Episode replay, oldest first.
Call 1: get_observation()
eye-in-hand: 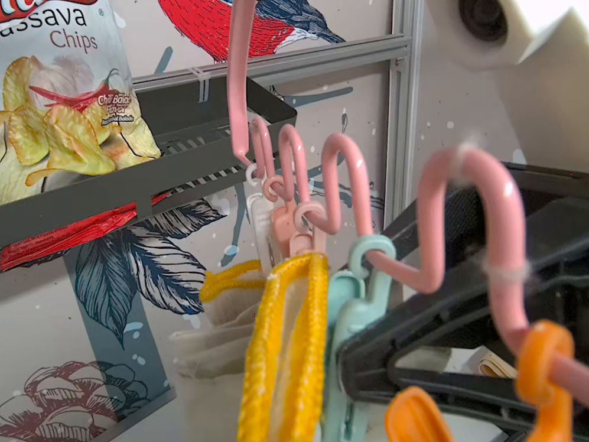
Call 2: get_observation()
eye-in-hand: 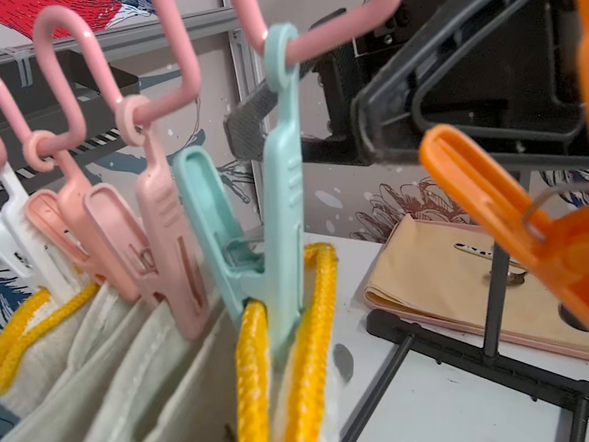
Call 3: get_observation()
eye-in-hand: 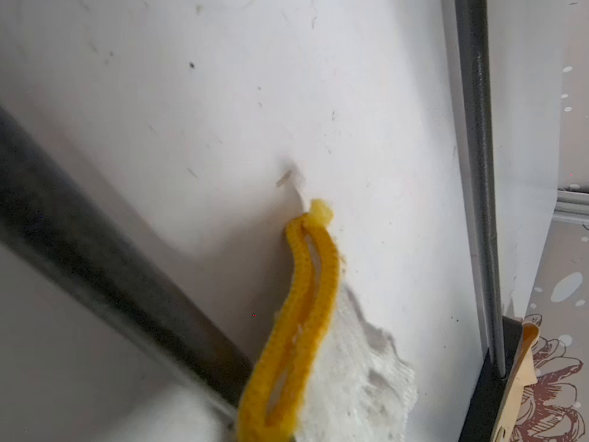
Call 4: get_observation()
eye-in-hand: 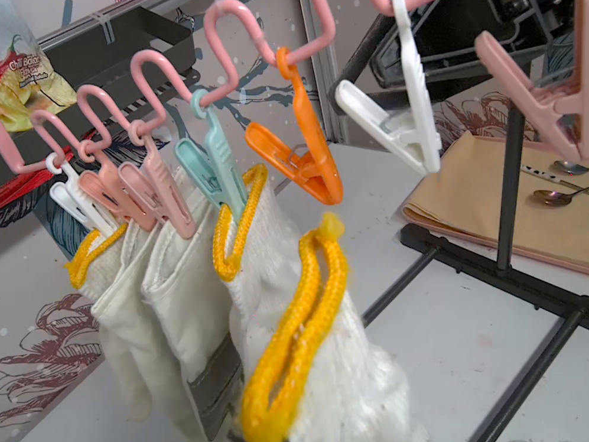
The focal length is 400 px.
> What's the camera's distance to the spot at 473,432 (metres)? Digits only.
0.446
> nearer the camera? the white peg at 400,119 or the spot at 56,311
white peg at 400,119
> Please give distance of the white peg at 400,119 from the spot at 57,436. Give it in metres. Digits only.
0.621
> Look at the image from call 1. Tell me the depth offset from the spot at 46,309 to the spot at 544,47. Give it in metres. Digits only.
-0.361
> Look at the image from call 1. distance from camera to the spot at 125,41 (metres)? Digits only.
0.472
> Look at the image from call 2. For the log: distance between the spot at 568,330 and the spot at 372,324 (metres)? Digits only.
0.243
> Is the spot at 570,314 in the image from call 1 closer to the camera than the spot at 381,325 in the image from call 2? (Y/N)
Y
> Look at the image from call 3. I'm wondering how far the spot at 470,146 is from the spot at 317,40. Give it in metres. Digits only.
0.158
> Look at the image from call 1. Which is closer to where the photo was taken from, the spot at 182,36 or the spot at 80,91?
spot at 80,91
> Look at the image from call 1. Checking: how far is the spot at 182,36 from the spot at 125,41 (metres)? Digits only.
0.078
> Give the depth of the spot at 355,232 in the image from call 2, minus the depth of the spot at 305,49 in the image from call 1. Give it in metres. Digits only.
0.233
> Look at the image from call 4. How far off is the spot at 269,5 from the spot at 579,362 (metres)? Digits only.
0.757
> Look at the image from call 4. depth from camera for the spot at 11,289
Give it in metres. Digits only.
0.556
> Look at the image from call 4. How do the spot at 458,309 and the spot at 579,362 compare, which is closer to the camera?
spot at 579,362
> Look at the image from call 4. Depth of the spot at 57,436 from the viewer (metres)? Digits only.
0.543
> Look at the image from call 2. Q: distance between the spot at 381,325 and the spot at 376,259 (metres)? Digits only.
0.185
